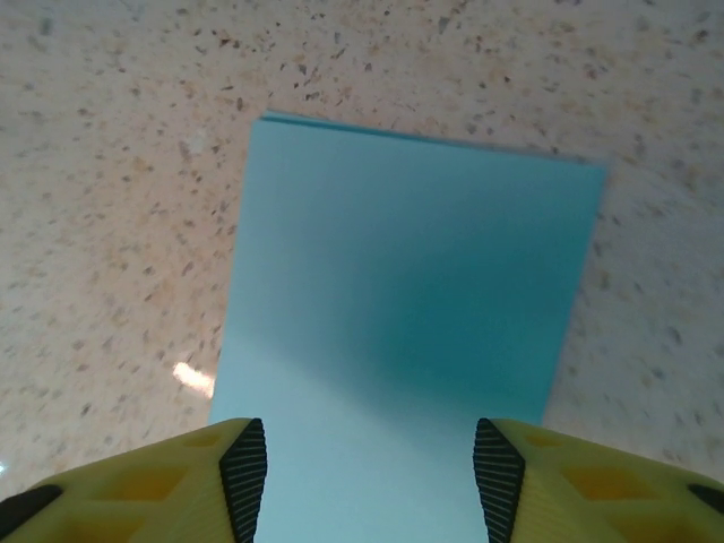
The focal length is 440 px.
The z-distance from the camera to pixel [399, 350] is 126 millimetres.
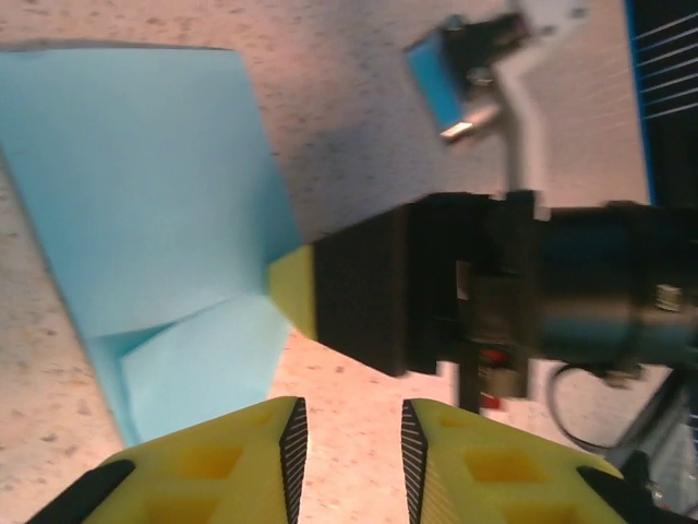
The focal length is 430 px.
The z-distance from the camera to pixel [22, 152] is 132 millimetres.
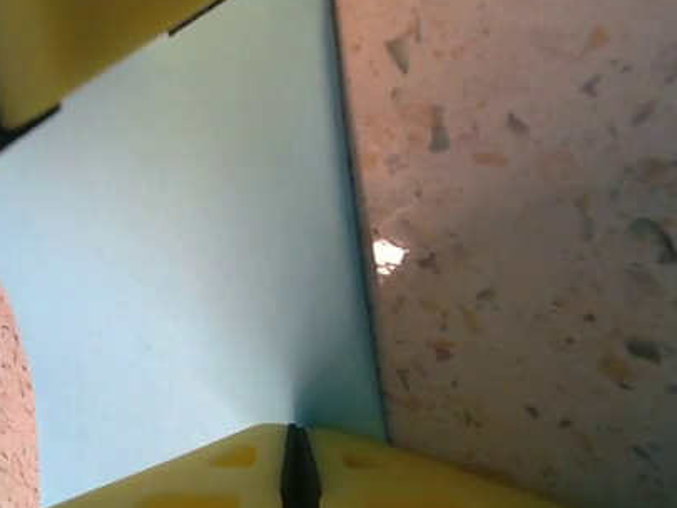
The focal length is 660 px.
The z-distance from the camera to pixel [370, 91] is 68 millimetres.
